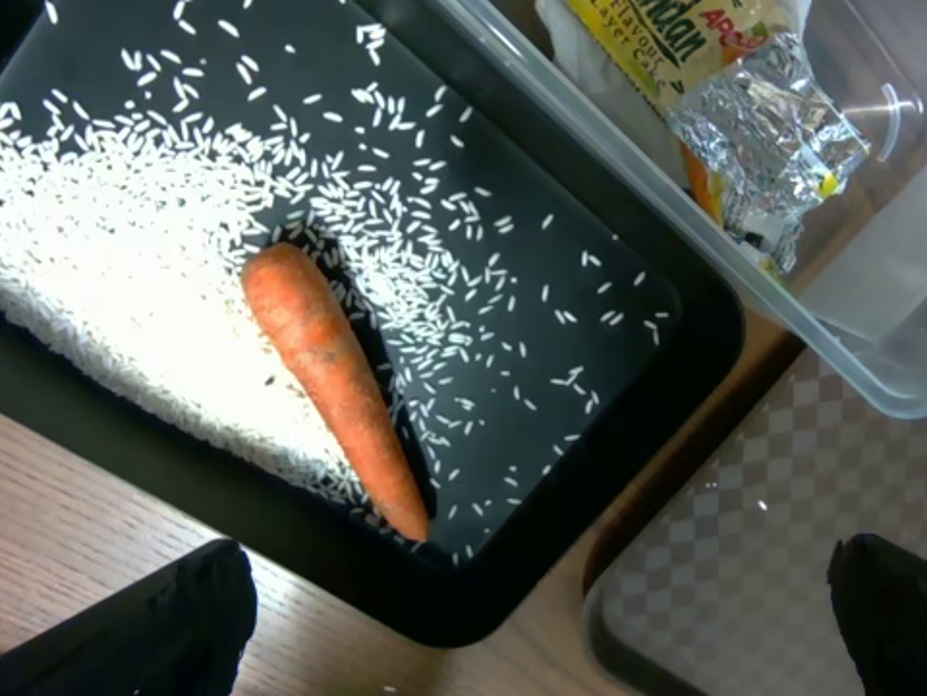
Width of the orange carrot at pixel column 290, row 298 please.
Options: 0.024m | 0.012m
0.024m

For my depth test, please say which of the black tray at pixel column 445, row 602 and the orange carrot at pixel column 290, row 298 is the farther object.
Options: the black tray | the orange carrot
the black tray

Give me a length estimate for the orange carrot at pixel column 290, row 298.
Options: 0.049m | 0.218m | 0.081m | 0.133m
0.133m

